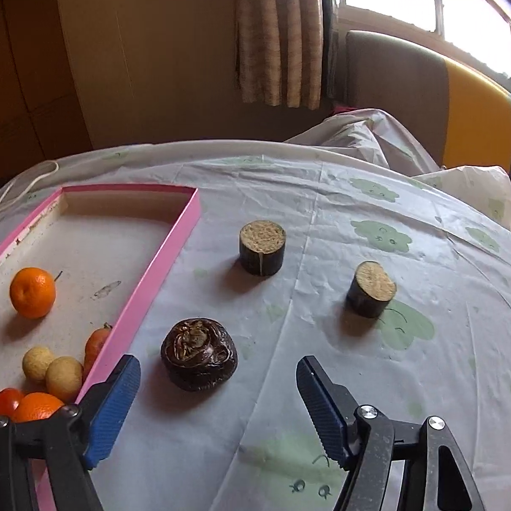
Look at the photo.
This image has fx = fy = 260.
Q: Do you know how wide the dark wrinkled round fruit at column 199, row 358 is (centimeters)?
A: 3.6
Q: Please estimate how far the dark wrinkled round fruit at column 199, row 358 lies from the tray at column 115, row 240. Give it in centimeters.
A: 15.9
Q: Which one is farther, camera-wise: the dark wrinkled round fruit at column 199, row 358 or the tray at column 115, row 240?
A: tray
